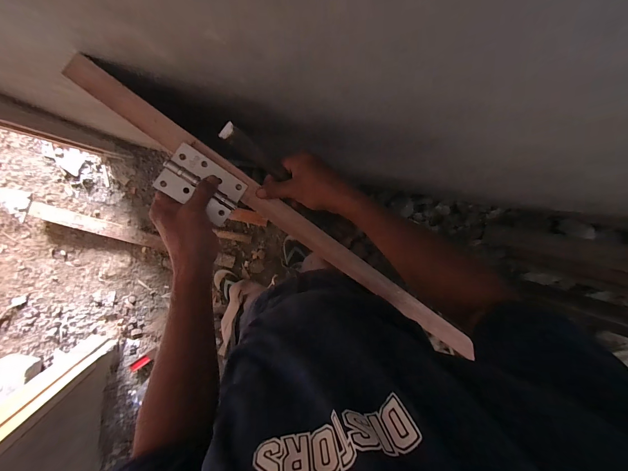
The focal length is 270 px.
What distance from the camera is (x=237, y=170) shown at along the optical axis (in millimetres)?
393

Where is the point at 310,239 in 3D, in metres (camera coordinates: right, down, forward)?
(-0.006, 0.006, 0.437)

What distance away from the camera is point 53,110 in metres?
0.683

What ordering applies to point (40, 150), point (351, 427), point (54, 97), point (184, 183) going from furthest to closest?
point (40, 150) > point (54, 97) > point (184, 183) > point (351, 427)

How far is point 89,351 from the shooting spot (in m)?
1.118

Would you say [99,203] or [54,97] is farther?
[99,203]

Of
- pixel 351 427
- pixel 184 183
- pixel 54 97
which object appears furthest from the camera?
pixel 54 97

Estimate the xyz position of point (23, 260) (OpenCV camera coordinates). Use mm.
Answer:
(-1220, 104, 1138)

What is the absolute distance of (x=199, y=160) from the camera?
0.369 meters

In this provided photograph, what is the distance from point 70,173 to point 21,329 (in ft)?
2.328

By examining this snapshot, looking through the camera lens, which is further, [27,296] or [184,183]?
[27,296]

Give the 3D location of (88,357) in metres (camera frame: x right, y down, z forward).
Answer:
(-0.897, 0.486, 1.079)

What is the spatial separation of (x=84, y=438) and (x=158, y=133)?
1.324 metres

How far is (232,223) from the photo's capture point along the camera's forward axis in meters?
1.246

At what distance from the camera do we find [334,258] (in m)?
0.447

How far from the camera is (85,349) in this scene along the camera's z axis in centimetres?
113.7

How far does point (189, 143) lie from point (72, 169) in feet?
3.748

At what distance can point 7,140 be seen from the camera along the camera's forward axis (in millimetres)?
1084

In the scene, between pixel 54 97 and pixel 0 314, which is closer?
pixel 54 97

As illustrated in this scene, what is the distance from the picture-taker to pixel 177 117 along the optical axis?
1.748 feet

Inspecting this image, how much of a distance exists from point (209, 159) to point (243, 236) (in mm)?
925

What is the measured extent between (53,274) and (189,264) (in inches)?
50.98

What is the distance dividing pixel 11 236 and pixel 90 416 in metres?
0.807
